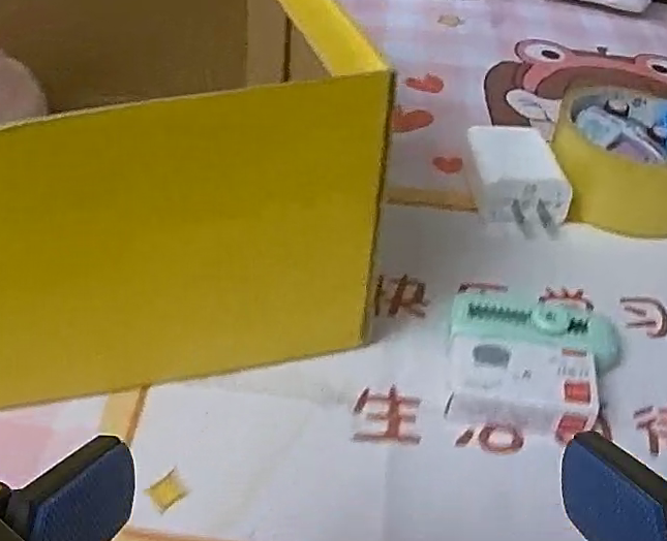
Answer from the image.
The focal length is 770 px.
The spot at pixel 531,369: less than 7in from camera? no
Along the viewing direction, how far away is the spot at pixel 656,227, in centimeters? approx. 36.4cm
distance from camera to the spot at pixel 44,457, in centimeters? approx. 25.5cm
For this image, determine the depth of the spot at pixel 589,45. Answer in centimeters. approx. 54.4cm
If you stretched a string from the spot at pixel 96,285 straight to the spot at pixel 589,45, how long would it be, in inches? approx. 17.4in
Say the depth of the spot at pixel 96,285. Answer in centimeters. approx. 24.2cm
